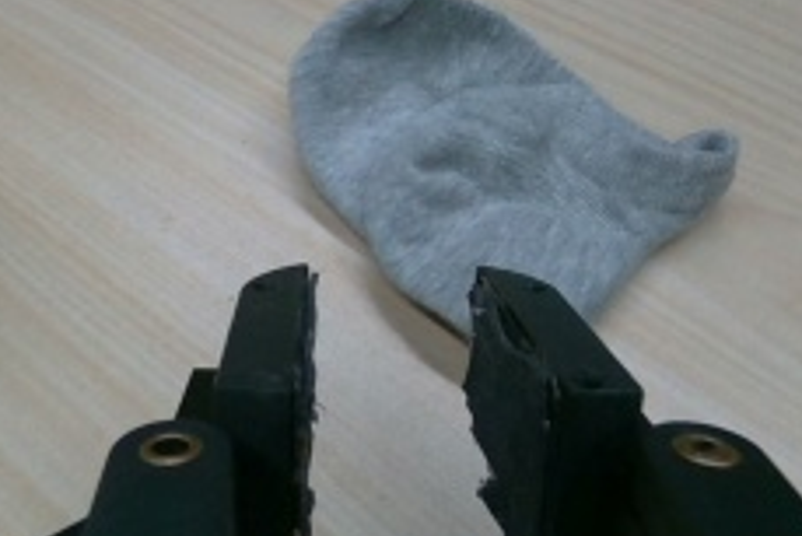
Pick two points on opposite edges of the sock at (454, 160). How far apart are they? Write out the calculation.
True span ≈ 9.1 cm
Endpoints: (292, 75), (642, 259)
Span in the image = sqrt((642 - 292)^2 + (259 - 75)^2) = 395 px
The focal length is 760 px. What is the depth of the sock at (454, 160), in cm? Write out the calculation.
Depth = focal length * true span / span in the image = 760 * 9.1 / 395 = 17.5 cm
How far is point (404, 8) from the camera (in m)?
0.188
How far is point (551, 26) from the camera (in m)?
0.225
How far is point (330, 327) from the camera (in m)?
0.168
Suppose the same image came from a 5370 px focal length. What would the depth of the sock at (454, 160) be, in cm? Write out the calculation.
Depth = focal length * true span / span in the image = 5370 * 9.1 / 395 = 123.7 cm
